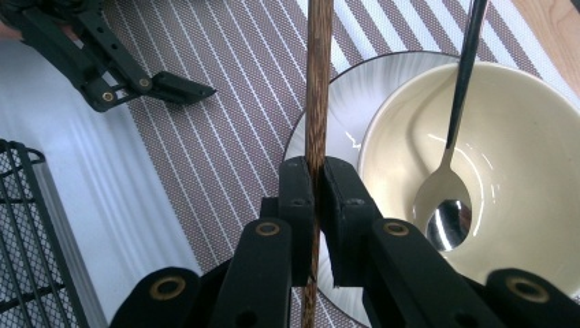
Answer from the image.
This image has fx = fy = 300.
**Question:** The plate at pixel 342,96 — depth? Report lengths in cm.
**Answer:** 20.0 cm

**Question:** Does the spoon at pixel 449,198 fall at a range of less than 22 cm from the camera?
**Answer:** yes

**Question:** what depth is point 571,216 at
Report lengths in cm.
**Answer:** 15.1 cm

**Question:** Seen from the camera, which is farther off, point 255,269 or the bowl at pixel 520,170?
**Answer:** the bowl at pixel 520,170

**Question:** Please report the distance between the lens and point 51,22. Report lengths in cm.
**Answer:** 14.6 cm

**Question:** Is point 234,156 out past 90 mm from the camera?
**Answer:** yes

